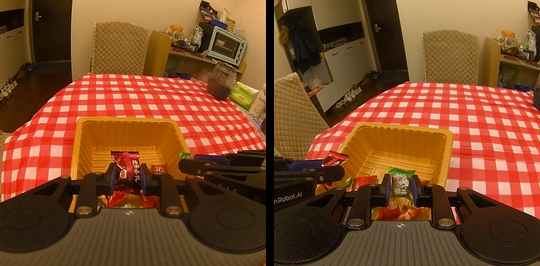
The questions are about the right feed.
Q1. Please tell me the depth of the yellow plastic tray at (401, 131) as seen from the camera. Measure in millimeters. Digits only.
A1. 314

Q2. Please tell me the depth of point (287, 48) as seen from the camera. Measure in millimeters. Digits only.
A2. 1369

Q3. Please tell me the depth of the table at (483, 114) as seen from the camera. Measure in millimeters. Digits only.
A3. 418

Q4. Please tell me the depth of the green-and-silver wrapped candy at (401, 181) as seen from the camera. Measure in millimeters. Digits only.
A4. 129

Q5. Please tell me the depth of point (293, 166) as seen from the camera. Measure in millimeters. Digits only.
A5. 143

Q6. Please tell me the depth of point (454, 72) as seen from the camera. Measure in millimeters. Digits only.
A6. 1074

